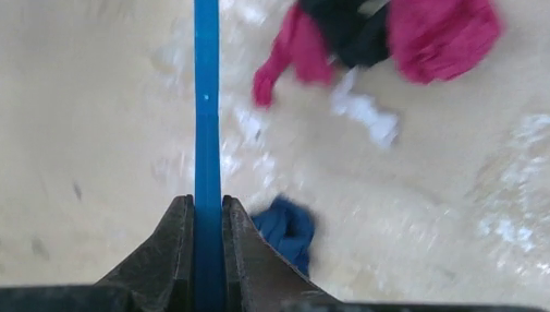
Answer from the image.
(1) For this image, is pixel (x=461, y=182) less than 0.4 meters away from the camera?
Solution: Yes.
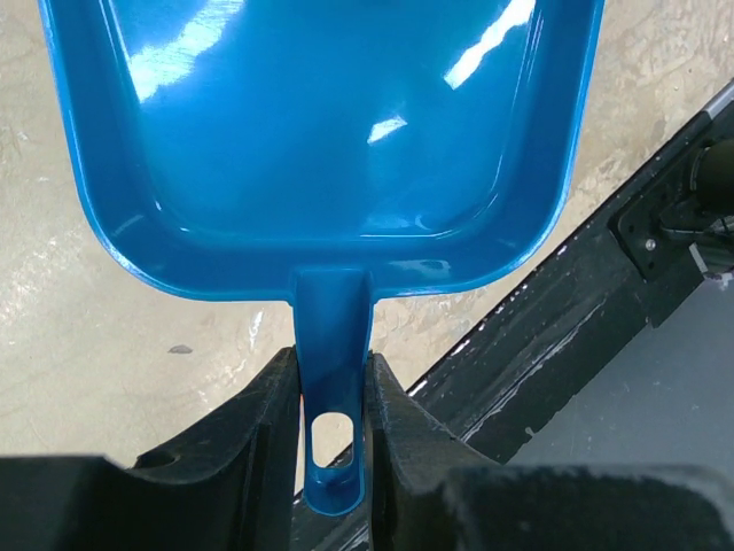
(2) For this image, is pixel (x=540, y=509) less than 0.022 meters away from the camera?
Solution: No.
